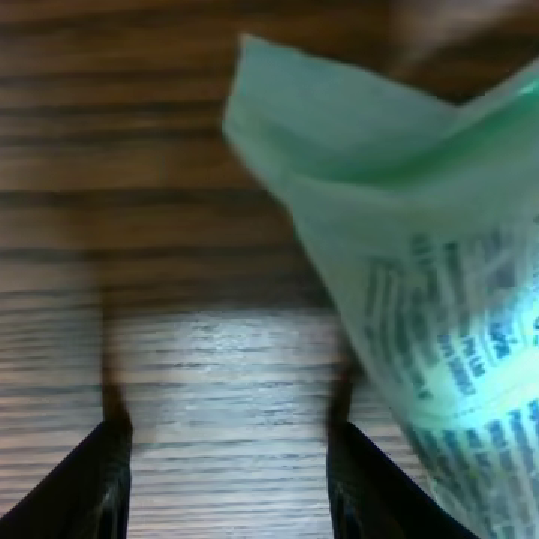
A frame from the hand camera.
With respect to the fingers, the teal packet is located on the right.
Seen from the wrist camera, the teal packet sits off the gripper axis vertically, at 50 mm up.
